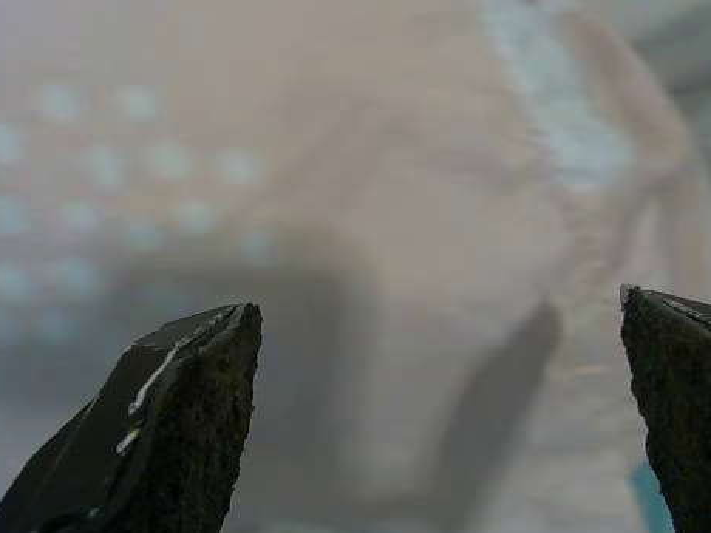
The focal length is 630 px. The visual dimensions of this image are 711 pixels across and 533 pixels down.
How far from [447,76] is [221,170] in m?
0.05

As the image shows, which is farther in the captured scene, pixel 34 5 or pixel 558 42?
pixel 558 42

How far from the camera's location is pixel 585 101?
5.57 inches

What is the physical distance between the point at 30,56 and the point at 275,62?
48mm

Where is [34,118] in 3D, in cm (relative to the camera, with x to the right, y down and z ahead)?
(-6.4, -2.9, 12.7)

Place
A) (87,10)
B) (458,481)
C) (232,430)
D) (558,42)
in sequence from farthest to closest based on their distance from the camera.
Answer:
1. (458,481)
2. (558,42)
3. (87,10)
4. (232,430)

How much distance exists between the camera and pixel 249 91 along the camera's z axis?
124 mm

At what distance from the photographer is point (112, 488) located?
63 mm

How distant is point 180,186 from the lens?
12.8 cm

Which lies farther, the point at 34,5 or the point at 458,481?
the point at 458,481

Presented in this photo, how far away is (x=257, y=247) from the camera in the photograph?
0.13 meters

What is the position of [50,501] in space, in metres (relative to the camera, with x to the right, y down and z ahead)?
(-0.030, 0.023, 0.063)

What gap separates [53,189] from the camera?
13.0 centimetres

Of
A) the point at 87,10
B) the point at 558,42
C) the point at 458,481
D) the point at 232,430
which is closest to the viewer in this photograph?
the point at 232,430

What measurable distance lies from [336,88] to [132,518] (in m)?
0.09

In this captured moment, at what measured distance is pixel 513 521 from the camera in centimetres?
18.0

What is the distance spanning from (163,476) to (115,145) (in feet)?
0.26

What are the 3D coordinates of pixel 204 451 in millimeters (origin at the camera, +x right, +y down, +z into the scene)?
(-20, 25, 85)

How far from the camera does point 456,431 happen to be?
15.5cm

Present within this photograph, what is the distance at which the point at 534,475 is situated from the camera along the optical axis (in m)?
0.17

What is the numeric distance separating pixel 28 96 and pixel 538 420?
13.6 cm

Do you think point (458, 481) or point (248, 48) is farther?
point (458, 481)

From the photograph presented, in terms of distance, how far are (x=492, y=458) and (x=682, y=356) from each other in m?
0.09
